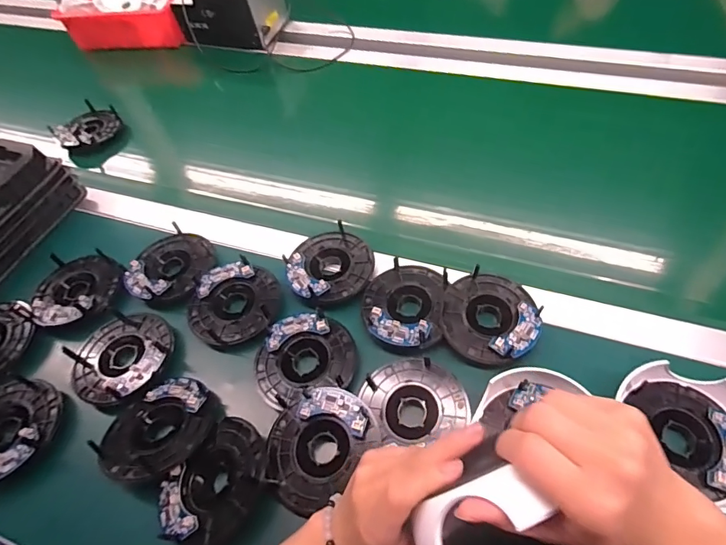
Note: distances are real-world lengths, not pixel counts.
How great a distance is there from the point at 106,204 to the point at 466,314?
1.877ft

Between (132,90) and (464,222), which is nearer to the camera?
(464,222)

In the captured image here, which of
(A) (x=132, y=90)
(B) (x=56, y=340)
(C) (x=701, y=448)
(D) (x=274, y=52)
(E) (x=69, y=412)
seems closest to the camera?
(C) (x=701, y=448)

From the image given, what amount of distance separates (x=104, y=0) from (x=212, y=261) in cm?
73.4

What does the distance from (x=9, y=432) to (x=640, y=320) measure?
0.67m

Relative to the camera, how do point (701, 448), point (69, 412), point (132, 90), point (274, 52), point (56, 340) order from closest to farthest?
point (701, 448) < point (69, 412) < point (56, 340) < point (274, 52) < point (132, 90)

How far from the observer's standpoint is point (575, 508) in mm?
184

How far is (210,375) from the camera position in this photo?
50.5 cm

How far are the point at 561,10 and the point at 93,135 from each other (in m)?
2.04

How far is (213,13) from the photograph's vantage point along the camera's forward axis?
33.10 inches

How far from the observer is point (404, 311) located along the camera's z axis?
1.557 feet

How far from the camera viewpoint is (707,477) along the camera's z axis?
1.078ft

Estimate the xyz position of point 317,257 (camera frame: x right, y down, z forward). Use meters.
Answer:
(-0.052, -0.018, 0.521)

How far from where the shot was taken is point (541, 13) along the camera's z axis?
1973 millimetres

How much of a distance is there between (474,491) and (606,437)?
69mm

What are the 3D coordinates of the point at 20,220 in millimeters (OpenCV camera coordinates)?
(-443, -67, 601)

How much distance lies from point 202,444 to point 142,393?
0.09 metres

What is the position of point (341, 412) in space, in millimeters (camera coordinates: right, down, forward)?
(-19, 128, 399)

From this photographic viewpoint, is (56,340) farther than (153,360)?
Yes

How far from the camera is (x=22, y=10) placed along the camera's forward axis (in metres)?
1.93

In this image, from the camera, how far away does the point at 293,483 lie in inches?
15.17

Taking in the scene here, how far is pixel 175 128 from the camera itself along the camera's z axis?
1.32 m

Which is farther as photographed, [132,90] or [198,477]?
[132,90]
